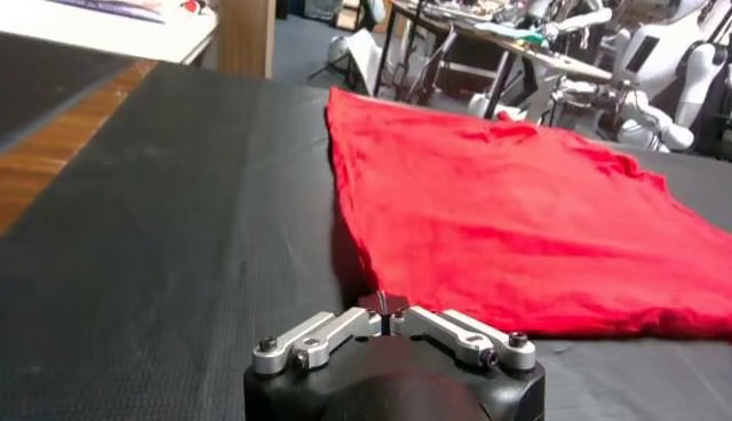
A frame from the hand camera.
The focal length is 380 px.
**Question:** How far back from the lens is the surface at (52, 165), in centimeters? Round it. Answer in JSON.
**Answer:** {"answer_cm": 29}

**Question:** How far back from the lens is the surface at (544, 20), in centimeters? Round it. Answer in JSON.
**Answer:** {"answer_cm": 255}

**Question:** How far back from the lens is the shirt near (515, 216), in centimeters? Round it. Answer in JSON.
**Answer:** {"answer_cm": 38}

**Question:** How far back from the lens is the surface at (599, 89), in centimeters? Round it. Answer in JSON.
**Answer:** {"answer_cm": 162}

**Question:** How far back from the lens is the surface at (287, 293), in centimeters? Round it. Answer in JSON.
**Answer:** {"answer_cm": 24}

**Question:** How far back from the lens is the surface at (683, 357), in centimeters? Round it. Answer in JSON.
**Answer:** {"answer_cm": 27}

